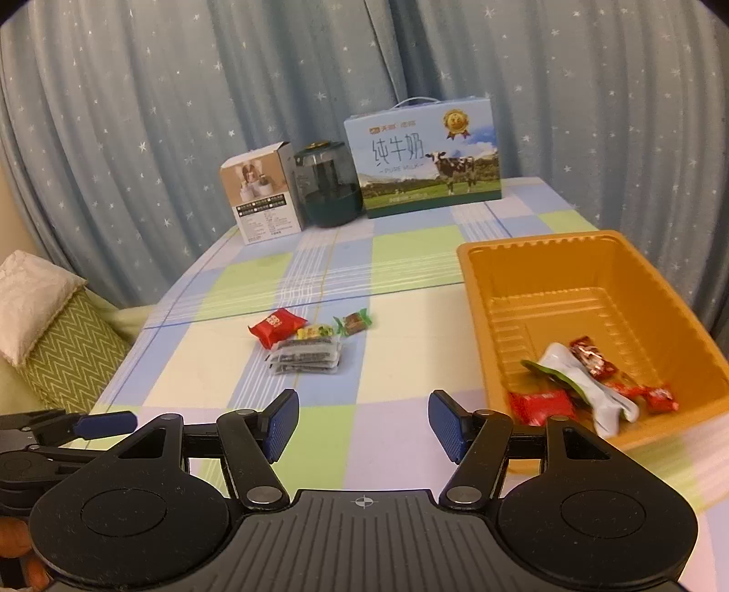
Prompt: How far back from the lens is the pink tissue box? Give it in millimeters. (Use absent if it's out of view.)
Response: absent

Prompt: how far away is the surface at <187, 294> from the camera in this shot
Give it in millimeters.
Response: About 598 millimetres.

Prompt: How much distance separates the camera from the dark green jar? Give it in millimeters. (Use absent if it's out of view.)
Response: About 636 millimetres.

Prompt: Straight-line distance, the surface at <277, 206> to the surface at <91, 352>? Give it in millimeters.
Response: About 848 millimetres.

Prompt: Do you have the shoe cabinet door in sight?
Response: No.

